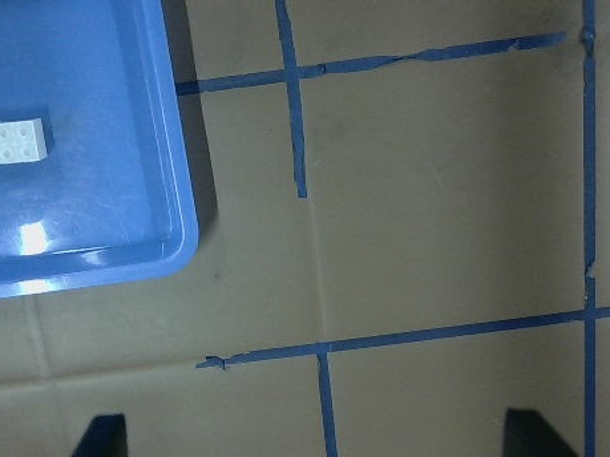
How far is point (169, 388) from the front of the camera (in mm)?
555

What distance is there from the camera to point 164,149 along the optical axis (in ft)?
1.582

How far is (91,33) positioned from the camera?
0.467 metres

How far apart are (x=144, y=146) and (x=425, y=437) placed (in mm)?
366

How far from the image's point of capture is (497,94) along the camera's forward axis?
0.504 m

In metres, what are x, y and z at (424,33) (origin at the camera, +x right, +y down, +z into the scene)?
(0.094, -0.153, 0.486)

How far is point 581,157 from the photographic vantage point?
0.523 metres

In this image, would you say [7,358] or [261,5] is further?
[7,358]

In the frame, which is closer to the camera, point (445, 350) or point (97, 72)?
point (97, 72)

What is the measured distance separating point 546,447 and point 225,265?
1.355ft

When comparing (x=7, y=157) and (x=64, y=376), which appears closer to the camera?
(x=7, y=157)

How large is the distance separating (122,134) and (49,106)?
62 millimetres

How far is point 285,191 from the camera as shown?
20.17 inches

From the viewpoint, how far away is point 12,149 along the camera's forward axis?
0.467m

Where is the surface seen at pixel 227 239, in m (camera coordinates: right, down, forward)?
(-0.065, 0.010, 0.520)

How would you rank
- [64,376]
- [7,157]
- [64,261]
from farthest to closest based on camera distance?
[64,376] > [64,261] > [7,157]

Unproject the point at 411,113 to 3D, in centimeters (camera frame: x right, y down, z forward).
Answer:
(8.6, -9.3, 50.2)

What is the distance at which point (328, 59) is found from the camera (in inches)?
19.10

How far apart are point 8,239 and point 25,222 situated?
0.072 feet

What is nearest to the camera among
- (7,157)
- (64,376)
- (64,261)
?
(7,157)

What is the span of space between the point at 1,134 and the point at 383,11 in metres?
0.311

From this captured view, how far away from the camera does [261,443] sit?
57.7 cm

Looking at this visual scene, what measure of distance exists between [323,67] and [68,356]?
1.094 ft
